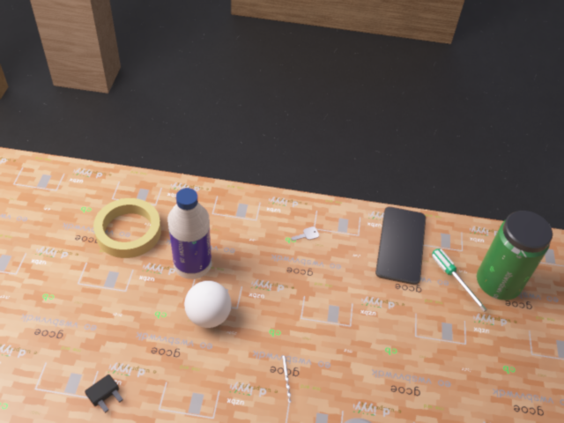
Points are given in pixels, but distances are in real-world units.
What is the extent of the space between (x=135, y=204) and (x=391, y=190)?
115.4cm

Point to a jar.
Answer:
[514,255]

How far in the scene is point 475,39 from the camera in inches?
101.85

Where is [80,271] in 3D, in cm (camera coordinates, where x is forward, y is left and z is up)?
(101.1, 30.9, -9.3)

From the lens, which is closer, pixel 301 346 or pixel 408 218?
pixel 301 346

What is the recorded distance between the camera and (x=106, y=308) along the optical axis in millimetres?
974

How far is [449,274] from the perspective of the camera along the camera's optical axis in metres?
1.036

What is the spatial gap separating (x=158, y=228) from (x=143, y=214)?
0.181 ft

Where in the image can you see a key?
[307, 234]

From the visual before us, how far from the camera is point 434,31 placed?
8.273ft

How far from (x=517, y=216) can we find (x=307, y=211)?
34.0cm

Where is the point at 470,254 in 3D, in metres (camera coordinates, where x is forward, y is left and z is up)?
(1.074, -0.307, -0.070)

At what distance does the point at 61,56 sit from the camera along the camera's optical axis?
2172 mm

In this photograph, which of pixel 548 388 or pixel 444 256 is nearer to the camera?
pixel 548 388

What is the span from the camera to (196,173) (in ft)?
6.775

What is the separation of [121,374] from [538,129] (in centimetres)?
183.7

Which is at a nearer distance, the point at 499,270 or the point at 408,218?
the point at 499,270

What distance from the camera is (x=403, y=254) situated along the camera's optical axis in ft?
3.466

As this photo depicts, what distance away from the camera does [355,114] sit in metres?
2.277
